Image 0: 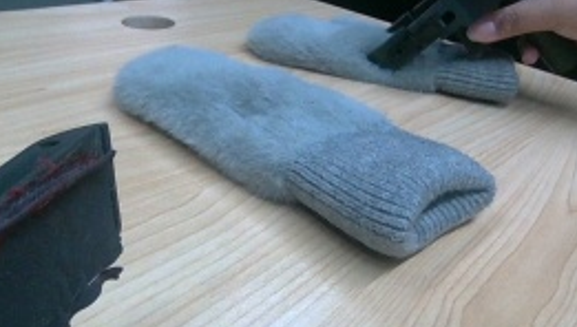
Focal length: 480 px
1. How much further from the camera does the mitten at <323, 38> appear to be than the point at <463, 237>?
The camera's distance to the mitten at <323, 38> is greater than its distance to the point at <463, 237> by 16.0 centimeters.
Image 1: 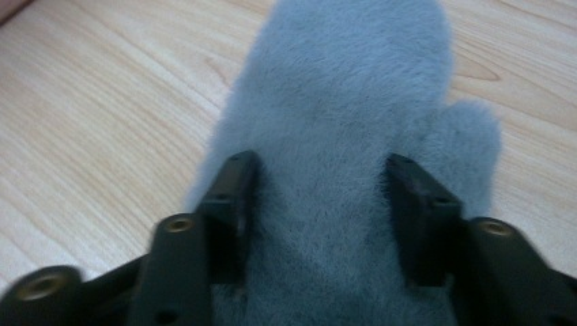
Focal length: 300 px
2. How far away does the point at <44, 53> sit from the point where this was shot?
The point at <44, 53> lies at roughly 14.8 centimeters from the camera.
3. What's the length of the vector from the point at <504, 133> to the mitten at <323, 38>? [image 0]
A string stretched from the point at <504, 133> to the mitten at <323, 38> would measure 15.4 centimeters.
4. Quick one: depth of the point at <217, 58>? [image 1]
From the lens, the point at <217, 58> is about 14.4 centimeters away.
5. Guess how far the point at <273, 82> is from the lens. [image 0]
The point at <273, 82> is at a depth of 28.0 centimeters.
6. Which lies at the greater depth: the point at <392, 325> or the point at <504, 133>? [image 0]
When the point at <392, 325> and the point at <504, 133> are compared by camera distance, the farther is the point at <504, 133>.
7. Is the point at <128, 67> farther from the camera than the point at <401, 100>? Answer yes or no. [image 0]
no
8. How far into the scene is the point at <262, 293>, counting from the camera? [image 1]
The photo places the point at <262, 293> at a depth of 8.3 centimeters.
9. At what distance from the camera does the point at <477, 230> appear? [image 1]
In camera coordinates, the point at <477, 230> has a depth of 6.5 centimeters.
